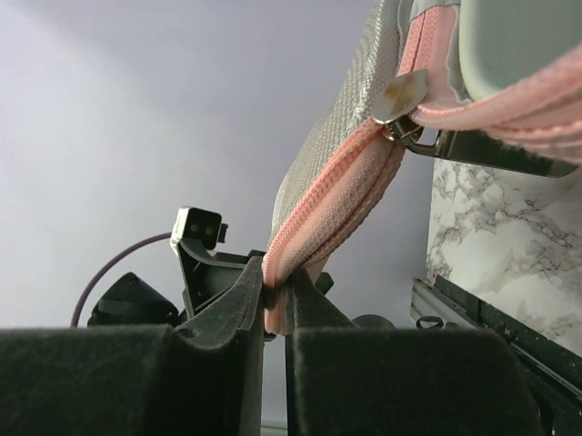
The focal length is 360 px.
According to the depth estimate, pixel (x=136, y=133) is 66.4 cm from the camera.
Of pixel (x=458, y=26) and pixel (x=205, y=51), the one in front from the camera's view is pixel (x=458, y=26).
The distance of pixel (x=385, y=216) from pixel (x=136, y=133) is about 48.3 cm.
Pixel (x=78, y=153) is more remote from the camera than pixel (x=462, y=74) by 58.5 cm.
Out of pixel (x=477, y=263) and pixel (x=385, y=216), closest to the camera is pixel (x=477, y=263).
